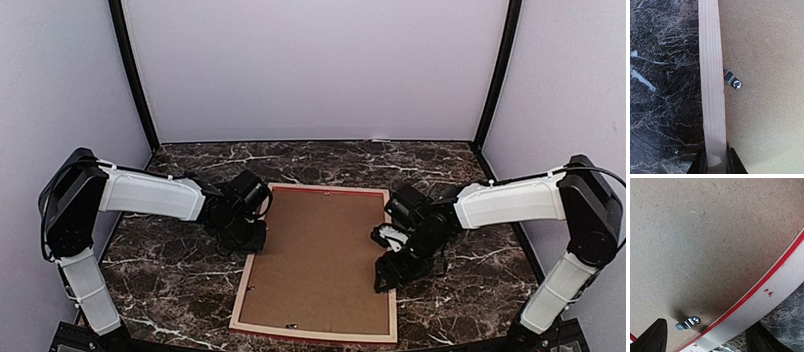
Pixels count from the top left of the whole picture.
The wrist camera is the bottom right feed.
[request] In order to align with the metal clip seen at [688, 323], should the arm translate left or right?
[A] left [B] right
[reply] A
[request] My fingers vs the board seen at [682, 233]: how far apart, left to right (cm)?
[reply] 1.4 centimeters to the left
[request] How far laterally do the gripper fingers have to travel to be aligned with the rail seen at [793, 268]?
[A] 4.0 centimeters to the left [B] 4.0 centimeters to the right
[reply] B
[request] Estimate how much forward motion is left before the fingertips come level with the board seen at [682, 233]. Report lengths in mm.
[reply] 12 millimeters
